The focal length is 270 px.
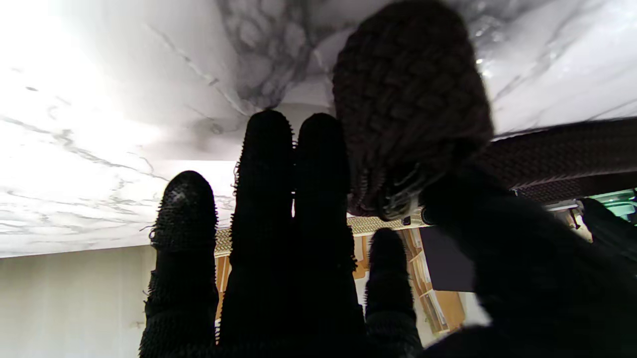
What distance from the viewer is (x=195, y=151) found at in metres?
0.121

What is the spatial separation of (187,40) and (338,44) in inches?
1.41

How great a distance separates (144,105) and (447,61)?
0.280 ft

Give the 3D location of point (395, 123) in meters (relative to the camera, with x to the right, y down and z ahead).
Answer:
(0.021, -0.014, 0.067)

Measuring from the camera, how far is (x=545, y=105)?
12.5 centimetres

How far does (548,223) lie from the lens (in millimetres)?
55

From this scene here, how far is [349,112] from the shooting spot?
75 mm

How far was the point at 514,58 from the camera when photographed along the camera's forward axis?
0.285ft

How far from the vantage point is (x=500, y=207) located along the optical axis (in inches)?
2.43

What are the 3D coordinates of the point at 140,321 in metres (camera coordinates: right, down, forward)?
(-0.275, 0.223, 0.432)

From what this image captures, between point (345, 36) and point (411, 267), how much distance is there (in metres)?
0.940

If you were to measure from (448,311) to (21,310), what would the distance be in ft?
3.446

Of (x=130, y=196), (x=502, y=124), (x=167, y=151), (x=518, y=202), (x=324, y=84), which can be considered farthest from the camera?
(x=130, y=196)

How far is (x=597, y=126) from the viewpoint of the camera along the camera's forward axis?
15.1 cm

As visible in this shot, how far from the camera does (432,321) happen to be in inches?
33.17

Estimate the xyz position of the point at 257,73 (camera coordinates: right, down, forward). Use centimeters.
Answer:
(-1.5, -3.1, 7.7)

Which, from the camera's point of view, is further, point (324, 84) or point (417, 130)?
point (324, 84)

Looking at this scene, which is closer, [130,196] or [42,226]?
[130,196]

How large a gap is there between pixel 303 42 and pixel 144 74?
0.138ft

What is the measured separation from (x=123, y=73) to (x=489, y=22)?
0.310ft

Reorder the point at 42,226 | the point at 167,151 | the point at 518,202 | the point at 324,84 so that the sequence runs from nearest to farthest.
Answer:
the point at 518,202 → the point at 324,84 → the point at 167,151 → the point at 42,226

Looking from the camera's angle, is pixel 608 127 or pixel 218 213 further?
pixel 218 213

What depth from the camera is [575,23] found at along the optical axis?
0.074 metres
